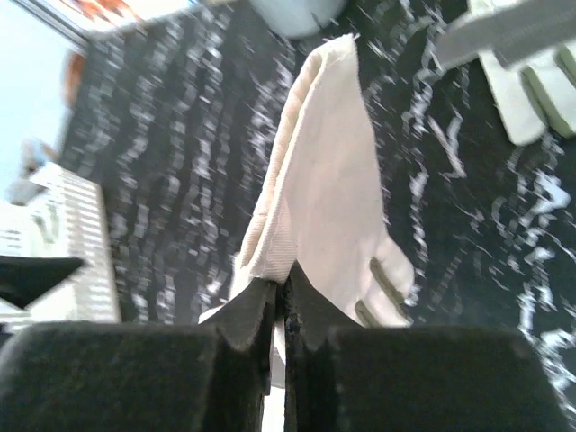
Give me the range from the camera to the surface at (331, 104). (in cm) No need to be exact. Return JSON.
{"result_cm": 15}

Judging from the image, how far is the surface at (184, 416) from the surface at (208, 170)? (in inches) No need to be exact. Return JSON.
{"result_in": 21}

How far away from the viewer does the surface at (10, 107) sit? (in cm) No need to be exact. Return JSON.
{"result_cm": 71}

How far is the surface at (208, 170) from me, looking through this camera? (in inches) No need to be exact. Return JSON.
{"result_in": 21}

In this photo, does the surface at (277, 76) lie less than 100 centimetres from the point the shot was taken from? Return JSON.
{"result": true}

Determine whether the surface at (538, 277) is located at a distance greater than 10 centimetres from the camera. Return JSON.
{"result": true}

